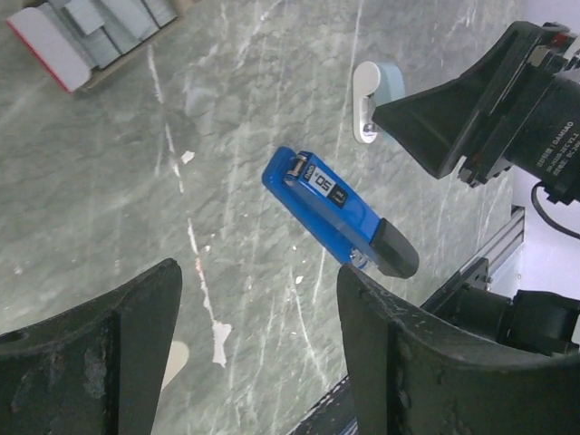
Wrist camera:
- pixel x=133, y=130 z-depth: 0.207 meters
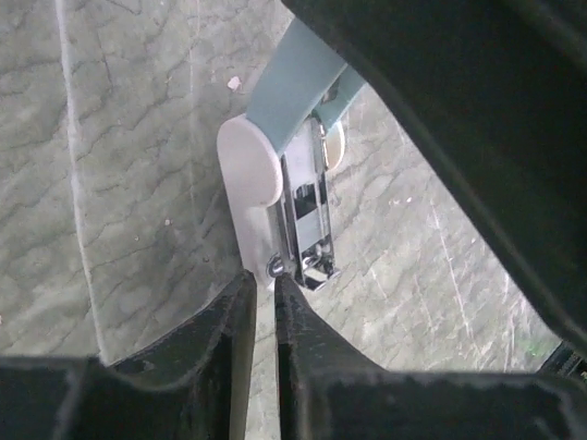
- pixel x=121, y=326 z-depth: 0.142 meters
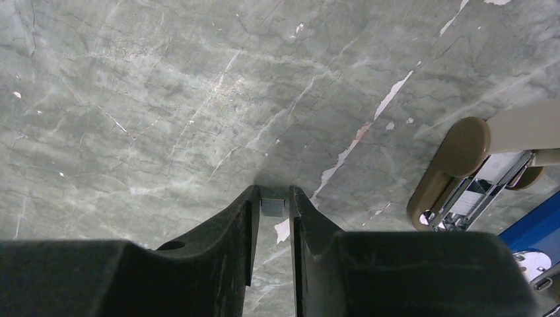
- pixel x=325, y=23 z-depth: 0.112 meters
